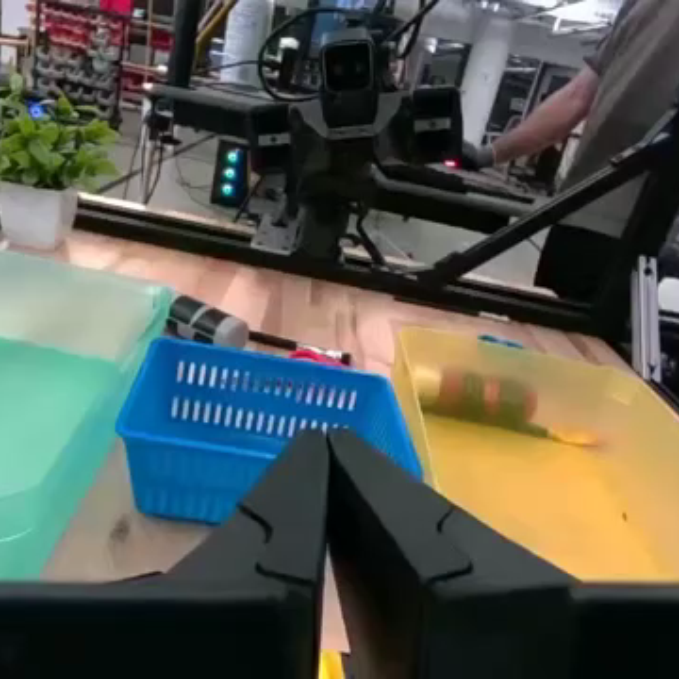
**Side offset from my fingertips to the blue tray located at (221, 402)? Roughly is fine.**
Left: 4 centimeters.

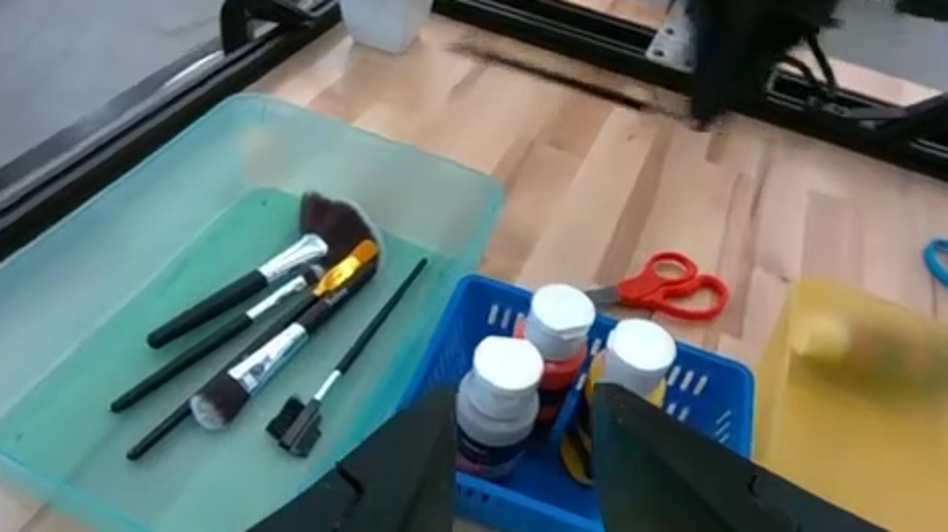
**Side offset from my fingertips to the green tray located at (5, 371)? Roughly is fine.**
Left: 24 centimeters.

